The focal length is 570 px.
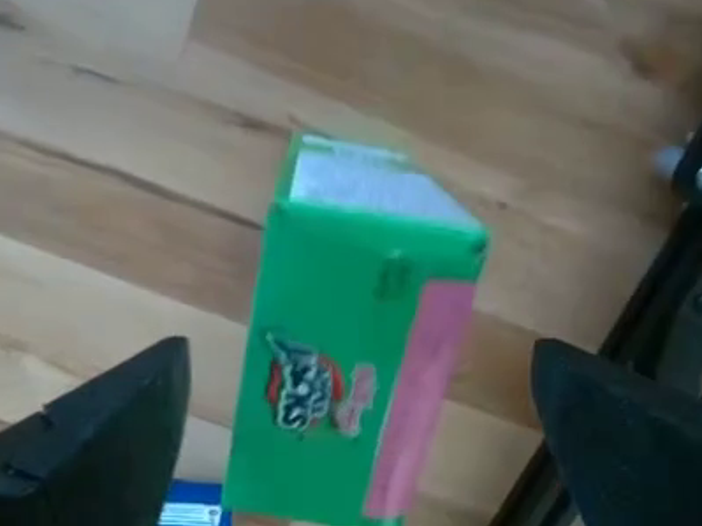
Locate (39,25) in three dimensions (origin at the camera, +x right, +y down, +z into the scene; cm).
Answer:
(-11.3, -8.6, 19.9)

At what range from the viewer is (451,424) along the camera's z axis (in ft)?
0.86

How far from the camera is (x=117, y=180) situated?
0.718 ft

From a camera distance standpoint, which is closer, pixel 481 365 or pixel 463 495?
pixel 481 365

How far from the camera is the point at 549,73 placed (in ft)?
0.70

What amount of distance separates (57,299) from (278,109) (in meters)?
0.12

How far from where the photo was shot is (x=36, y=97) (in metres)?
0.21

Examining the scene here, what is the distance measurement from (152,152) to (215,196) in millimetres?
29

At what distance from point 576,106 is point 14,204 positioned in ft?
0.72

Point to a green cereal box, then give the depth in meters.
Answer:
(356, 373), 0.116 meters

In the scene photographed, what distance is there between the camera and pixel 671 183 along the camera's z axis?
0.21 m

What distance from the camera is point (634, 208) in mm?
232

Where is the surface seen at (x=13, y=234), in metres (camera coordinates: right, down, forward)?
(-0.138, -0.012, 0.224)

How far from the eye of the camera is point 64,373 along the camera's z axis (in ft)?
0.81

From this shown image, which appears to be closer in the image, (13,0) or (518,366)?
(13,0)

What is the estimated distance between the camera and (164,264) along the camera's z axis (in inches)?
9.10

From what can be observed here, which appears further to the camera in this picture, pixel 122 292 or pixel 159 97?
pixel 122 292

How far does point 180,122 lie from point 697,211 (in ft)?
0.65
